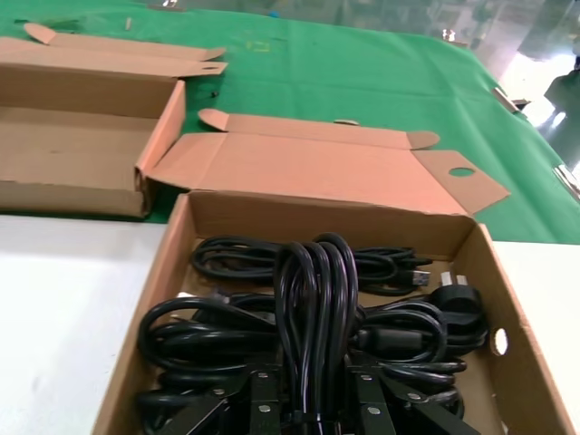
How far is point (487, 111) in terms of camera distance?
22.17 inches

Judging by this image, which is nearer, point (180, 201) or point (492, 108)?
point (180, 201)

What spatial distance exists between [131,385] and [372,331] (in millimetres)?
141

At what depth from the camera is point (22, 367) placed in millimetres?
227

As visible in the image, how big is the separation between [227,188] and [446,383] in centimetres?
20.7

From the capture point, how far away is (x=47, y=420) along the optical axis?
20.9 cm

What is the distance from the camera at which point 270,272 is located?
0.269m

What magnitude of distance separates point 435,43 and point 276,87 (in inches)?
16.79

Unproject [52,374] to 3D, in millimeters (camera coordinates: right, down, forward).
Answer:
(-155, 100, 227)

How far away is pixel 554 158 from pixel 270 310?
1.593 feet

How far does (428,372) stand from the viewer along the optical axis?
20.1cm

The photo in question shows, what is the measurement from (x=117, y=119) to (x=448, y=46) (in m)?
0.666

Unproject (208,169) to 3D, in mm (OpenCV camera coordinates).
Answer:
(-78, -47, 332)

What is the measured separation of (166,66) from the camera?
1.587 ft

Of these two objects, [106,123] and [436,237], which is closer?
[436,237]

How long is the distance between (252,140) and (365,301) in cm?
23.4

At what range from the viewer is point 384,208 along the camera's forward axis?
0.292 meters

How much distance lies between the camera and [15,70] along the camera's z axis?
402 mm

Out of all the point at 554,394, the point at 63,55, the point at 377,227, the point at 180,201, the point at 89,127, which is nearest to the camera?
the point at 554,394

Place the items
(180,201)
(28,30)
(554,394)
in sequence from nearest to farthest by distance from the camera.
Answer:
(554,394)
(180,201)
(28,30)

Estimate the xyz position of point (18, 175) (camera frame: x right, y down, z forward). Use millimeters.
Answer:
(-273, -44, 350)

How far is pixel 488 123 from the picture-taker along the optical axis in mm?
539

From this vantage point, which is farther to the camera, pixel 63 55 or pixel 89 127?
pixel 63 55
